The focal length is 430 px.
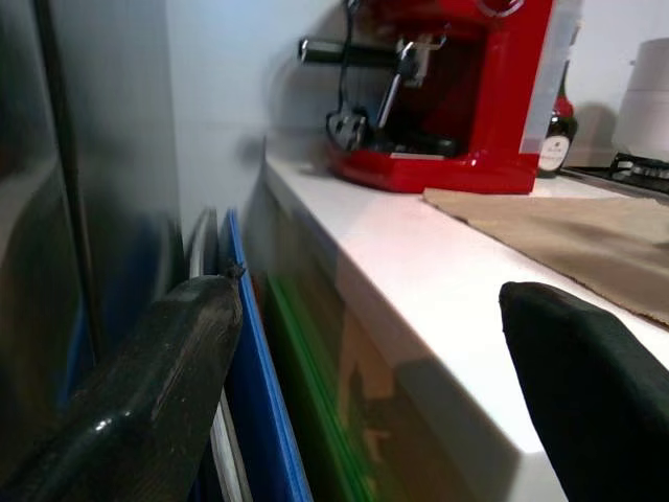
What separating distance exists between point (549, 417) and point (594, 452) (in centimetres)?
1.3

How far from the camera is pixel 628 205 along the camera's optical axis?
1.725 ft

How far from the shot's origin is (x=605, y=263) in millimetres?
309

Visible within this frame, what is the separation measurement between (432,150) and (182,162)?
13.89 inches

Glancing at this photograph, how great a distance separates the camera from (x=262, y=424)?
262 millimetres

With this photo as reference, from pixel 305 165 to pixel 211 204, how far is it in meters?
0.16

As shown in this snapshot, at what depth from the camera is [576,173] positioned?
71.8cm

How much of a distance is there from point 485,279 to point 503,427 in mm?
134

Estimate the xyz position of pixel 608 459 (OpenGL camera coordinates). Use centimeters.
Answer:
(4.2, -3.2, -6.6)

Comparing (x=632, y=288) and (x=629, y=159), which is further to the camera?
(x=629, y=159)

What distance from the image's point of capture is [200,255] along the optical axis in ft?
1.62

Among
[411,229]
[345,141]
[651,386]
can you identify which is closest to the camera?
[651,386]

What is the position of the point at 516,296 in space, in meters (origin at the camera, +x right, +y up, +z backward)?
(0.040, -0.010, -0.095)

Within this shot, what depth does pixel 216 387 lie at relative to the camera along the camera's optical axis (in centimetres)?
8.4

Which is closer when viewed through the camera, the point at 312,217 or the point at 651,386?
the point at 651,386

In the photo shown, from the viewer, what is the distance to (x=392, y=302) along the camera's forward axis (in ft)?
0.76

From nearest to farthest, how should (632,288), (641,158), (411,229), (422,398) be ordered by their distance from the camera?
(422,398)
(632,288)
(411,229)
(641,158)

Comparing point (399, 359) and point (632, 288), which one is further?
point (632, 288)

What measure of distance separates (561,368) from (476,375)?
4.04 inches

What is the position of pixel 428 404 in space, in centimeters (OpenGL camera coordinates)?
(4.0, -6.9, -19.1)

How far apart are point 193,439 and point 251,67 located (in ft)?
2.02

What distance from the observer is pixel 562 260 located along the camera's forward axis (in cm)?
30.9

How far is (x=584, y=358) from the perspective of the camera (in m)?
0.07
